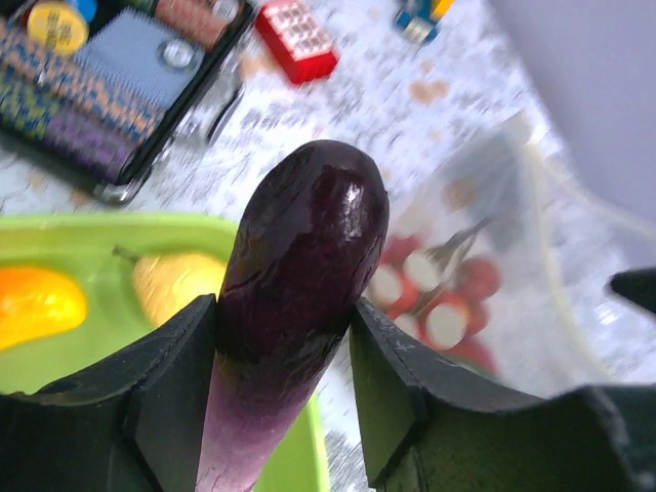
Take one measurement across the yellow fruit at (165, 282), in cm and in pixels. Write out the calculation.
Physical size ≈ 6.2 cm
Edge pixels: (138, 298), (210, 257)
Apparent size = √((210 − 138)² + (298 − 257)²) = 83 px
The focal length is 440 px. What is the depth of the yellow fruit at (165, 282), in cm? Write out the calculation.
Distance from the camera = focal length × physical size / apparent size = 440 × 6.2 / 83 = 32.9 cm
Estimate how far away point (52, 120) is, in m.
0.354
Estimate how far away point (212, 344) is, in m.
0.134
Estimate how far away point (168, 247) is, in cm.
35.6
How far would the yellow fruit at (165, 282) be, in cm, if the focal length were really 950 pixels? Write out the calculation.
Distance from the camera = focal length × physical size / apparent size = 950 × 6.2 / 83 = 71.0 cm
